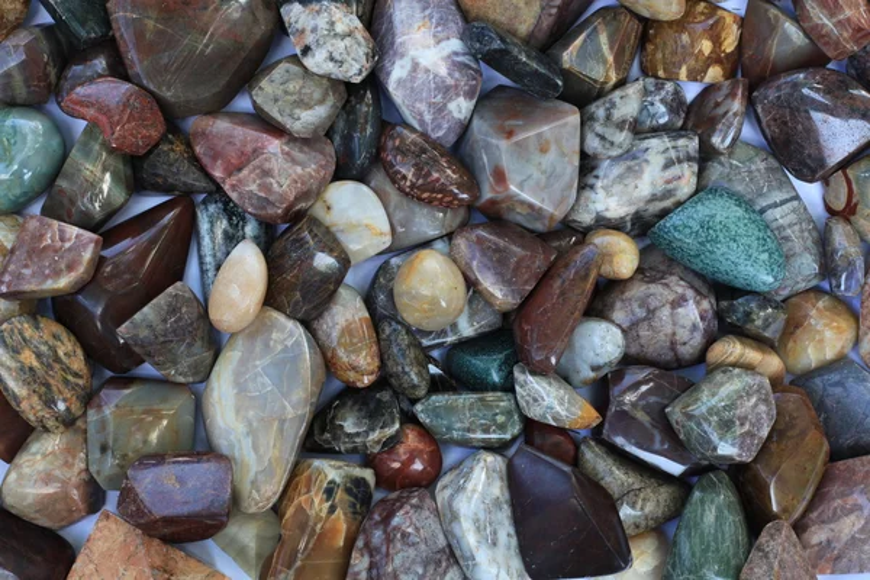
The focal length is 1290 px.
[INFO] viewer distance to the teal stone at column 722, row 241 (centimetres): 29
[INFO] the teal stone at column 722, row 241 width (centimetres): 2
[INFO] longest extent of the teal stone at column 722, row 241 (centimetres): 3
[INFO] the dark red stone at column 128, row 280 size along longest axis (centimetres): 4
